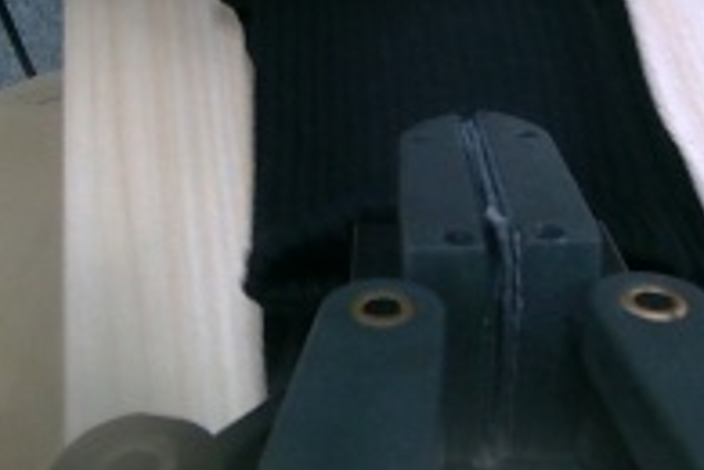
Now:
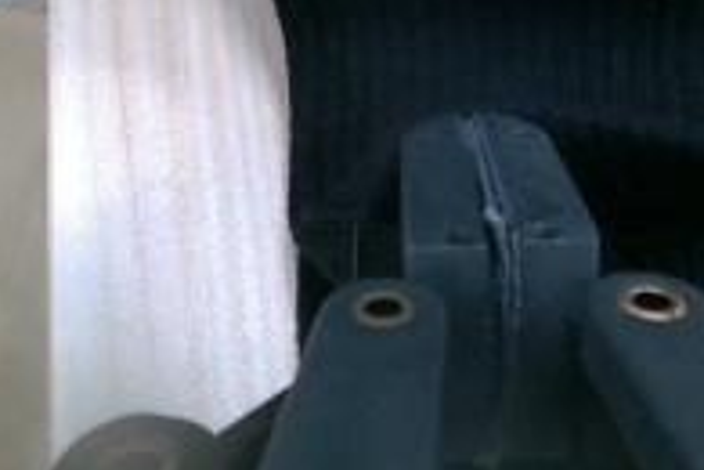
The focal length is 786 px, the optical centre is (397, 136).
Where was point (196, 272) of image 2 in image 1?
[183, 315]
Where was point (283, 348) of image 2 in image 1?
[251, 371]
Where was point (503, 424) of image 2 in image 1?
on the gripper
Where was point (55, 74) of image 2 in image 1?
[70, 160]
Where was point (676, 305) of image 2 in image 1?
on the gripper
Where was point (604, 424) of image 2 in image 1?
on the gripper
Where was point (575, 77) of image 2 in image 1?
hidden
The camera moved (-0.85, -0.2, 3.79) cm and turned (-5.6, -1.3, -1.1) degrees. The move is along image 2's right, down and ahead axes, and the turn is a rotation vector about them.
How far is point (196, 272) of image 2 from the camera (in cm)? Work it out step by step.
Same point in image 1: (183, 315)
Lens distortion: small
With the camera's turn undone = (183, 315) rotated by (5.6, 1.3, 1.1) degrees = (203, 231)
Disparity in y = 231 - 272 = -41 px
Pixels from centre = 231 - 136 = 95 px
Depth = (focal length × move down - pixels from centre × move ahead) / disparity = (786 × (-0.2) - 95 × 3.79) / (-41) = (-157.2 - 360.05) / (-41) = -517.25 / (-41) = 12.6 cm
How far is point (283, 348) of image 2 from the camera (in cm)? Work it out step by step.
Same point in image 1: (251, 371)
Lens distortion: small
With the camera's turn undone = (251, 371) rotated by (5.6, 1.3, 1.1) degrees = (269, 286)
Disparity in y = 286 - 348 = -62 px
Pixels from centre = 286 - 136 = 150 px
Depth = (focal length × move down - pixels from centre × move ahead) / disparity = (786 × (-0.2) - 150 × 3.79) / (-62) = (-157.2 - 568.5) / (-62) = -725.7 / (-62) = 11.7 cm
